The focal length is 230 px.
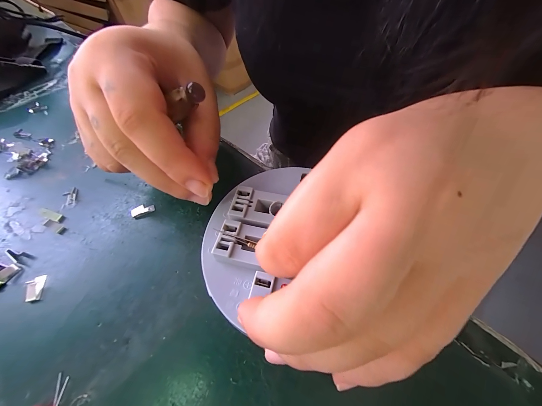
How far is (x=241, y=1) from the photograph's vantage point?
0.15 m

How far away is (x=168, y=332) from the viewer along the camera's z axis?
11.6 centimetres

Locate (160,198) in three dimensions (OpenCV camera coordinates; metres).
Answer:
(-0.080, -0.003, 0.166)

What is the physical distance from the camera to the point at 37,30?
12.72 inches

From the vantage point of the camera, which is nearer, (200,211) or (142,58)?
(142,58)

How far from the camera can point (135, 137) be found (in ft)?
0.33

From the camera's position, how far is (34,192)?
0.17 m

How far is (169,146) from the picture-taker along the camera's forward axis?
0.336ft

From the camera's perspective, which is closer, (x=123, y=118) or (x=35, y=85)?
(x=123, y=118)

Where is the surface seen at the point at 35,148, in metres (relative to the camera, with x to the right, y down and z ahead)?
(-0.204, -0.048, 0.198)

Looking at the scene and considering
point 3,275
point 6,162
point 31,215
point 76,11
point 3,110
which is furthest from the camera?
point 76,11

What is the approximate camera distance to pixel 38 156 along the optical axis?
19.4 cm

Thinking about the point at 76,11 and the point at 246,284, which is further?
the point at 76,11

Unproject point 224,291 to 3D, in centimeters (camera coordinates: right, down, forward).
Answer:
(-2.3, 4.4, 11.4)

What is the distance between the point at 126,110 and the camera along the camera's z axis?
9.5cm

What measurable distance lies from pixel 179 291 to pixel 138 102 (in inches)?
3.83

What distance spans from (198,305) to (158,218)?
0.222ft

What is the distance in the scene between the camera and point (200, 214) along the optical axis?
157 millimetres

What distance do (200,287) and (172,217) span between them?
5.5cm

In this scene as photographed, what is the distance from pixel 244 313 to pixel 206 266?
49 millimetres

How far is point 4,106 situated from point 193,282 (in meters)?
0.30

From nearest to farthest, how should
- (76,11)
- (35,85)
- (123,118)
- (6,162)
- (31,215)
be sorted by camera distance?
1. (123,118)
2. (31,215)
3. (6,162)
4. (35,85)
5. (76,11)

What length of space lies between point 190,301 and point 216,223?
0.04 m
